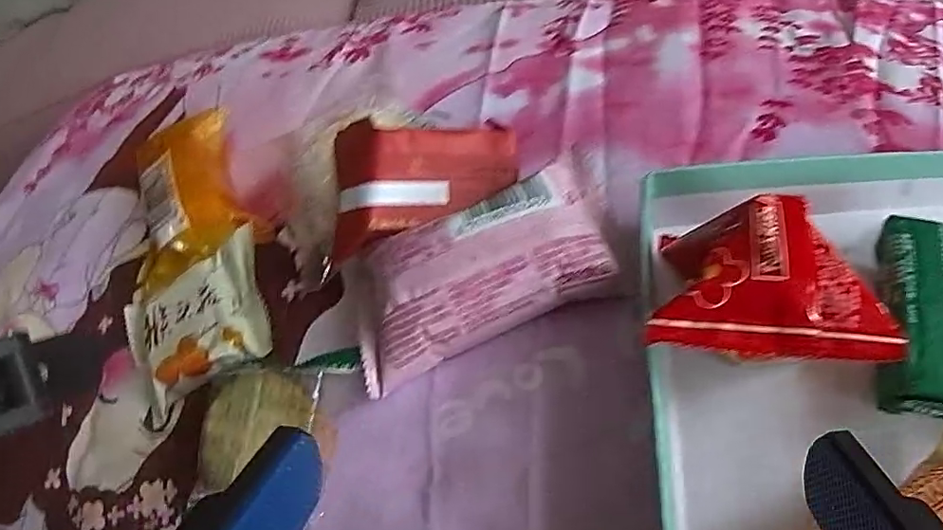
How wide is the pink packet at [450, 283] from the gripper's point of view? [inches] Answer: Around 1.7 in, I'd say.
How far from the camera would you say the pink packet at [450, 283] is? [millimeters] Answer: Close to 192 mm.
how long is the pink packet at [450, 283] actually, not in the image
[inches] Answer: My estimate is 3.6 in.
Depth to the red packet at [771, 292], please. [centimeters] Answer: Around 15.5 cm.
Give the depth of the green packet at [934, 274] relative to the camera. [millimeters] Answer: 170 mm, roughly.
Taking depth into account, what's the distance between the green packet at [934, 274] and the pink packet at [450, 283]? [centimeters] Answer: Roughly 16.6 cm in a straight line.
